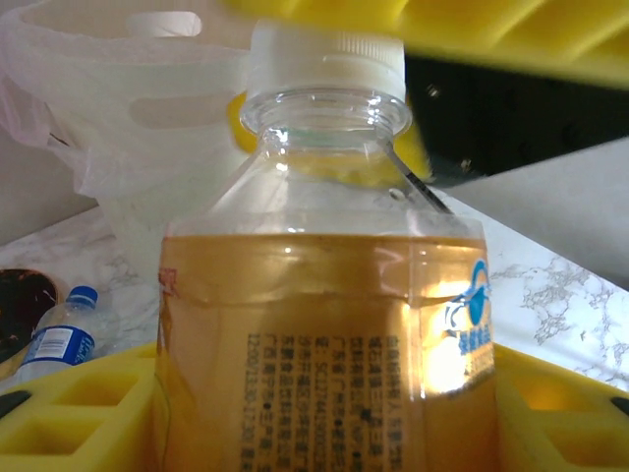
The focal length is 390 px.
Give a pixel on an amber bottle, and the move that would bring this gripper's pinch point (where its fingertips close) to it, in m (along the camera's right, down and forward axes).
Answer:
[324,335], offset (0.001, -0.016, -0.042)

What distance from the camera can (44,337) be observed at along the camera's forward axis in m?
0.379

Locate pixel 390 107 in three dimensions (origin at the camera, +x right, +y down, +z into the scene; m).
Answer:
(0.016, -0.026, 0.077)

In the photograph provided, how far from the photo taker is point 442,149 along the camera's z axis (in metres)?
0.127

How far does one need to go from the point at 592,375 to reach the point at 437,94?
18.87 inches

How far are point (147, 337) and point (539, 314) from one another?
49.8 centimetres

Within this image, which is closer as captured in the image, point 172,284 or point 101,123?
point 172,284

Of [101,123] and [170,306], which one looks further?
[101,123]

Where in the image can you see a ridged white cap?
(324,59)

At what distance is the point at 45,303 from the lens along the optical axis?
1.477ft

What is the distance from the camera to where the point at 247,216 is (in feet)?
0.199

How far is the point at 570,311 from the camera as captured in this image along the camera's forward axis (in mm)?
514

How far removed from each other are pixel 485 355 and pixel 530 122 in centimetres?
7.4

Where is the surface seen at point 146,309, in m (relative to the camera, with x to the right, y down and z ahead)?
(-0.207, 0.093, 0.478)

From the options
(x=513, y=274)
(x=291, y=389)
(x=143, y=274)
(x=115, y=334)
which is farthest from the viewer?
(x=513, y=274)

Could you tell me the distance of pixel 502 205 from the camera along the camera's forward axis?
0.692 metres

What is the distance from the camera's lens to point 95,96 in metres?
0.293

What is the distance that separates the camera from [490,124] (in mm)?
122

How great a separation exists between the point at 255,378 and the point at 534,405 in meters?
0.049
